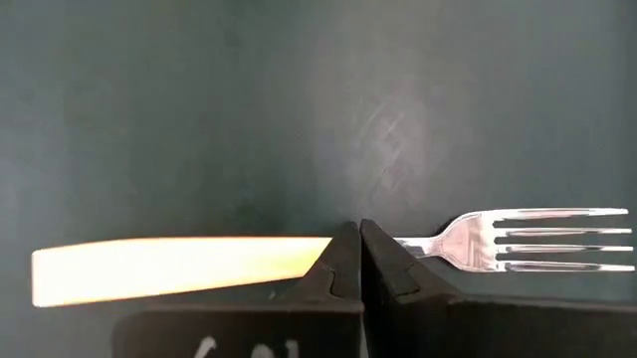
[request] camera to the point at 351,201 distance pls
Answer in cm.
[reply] Around 13 cm.
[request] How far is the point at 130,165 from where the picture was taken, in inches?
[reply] Around 5 in.
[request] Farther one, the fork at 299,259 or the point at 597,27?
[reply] The point at 597,27.
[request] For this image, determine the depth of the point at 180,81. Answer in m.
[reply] Around 0.13 m.
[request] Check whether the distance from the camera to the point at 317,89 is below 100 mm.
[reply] No.
